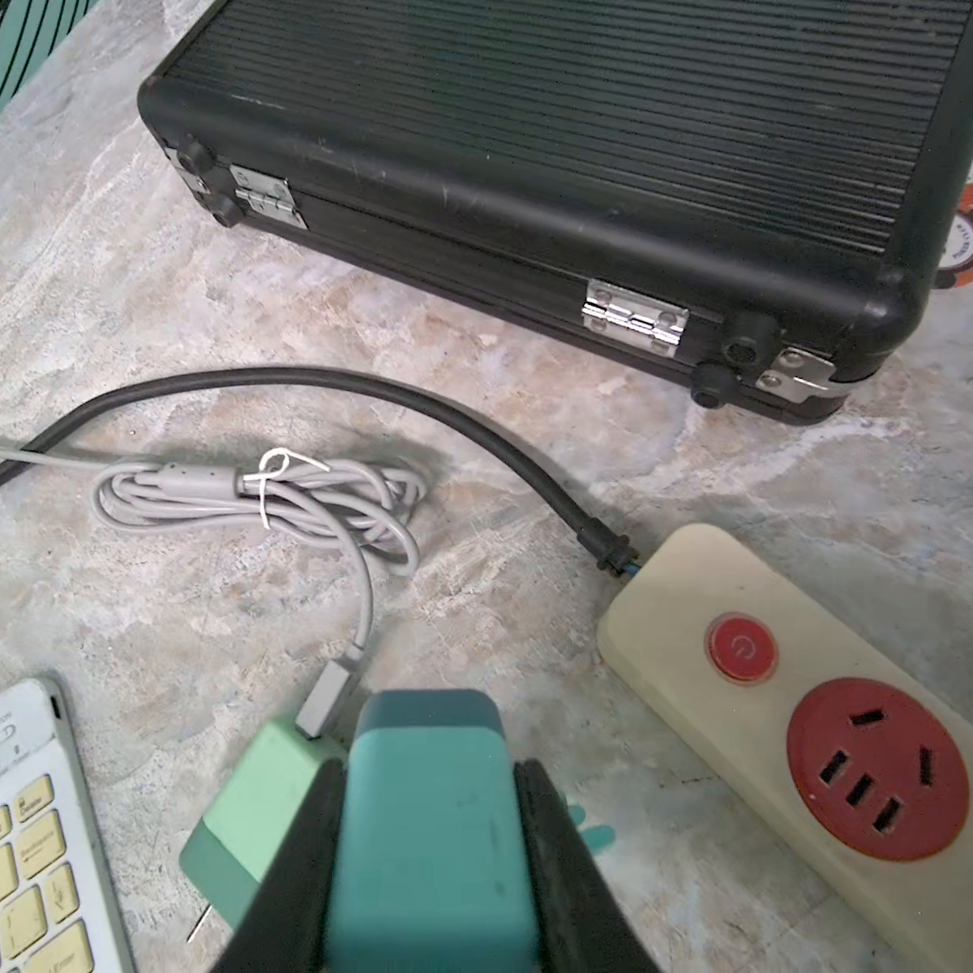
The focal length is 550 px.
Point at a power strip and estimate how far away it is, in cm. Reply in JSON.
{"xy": [666, 589], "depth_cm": 15.5}
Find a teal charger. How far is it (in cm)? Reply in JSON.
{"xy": [422, 776], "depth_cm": 7.7}
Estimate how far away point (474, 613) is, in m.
0.187
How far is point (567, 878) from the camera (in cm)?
6.8
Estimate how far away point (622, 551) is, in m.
0.172
